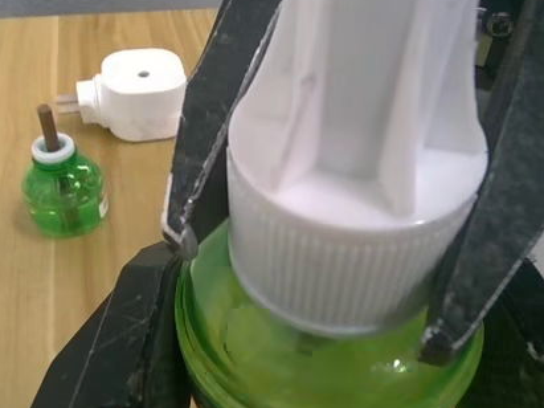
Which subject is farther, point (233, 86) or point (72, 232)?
point (72, 232)

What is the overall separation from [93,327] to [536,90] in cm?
6.2

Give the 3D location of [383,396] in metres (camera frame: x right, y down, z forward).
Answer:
(0.013, 0.023, 0.062)

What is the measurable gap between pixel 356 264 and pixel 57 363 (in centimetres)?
3.8

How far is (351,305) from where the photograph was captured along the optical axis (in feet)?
0.18

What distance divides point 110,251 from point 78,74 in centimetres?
18.7

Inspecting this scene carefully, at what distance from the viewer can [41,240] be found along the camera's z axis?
0.29m

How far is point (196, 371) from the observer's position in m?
0.07

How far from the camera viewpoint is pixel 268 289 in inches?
2.28

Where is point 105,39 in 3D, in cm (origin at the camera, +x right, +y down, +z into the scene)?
(-14.6, -14.4, 45.0)

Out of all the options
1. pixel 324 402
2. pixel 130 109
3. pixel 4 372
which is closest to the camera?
pixel 324 402

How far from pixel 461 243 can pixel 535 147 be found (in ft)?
0.05

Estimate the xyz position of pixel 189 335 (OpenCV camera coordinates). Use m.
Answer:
(-0.011, 0.017, 0.067)

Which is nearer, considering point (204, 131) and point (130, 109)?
point (204, 131)

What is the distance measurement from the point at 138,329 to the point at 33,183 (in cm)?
22.7

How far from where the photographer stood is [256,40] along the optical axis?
0.07 metres

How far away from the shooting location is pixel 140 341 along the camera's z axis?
0.203ft

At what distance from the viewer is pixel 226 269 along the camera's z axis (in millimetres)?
65

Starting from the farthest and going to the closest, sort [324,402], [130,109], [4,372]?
[130,109]
[4,372]
[324,402]

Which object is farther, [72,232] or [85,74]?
[85,74]

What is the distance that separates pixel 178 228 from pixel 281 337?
0.070ft

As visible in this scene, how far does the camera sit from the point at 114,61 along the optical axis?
33.9 cm

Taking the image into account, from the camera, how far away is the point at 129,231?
30.0 cm
